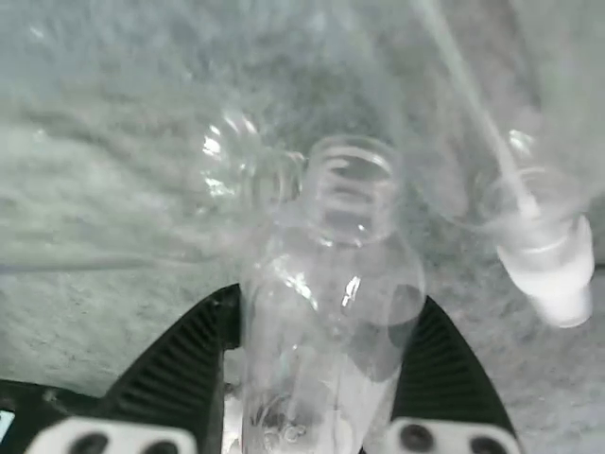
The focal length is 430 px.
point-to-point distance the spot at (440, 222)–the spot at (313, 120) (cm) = 5
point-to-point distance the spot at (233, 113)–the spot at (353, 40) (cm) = 4
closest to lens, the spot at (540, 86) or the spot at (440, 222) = spot at (540, 86)
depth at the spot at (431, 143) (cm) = 11
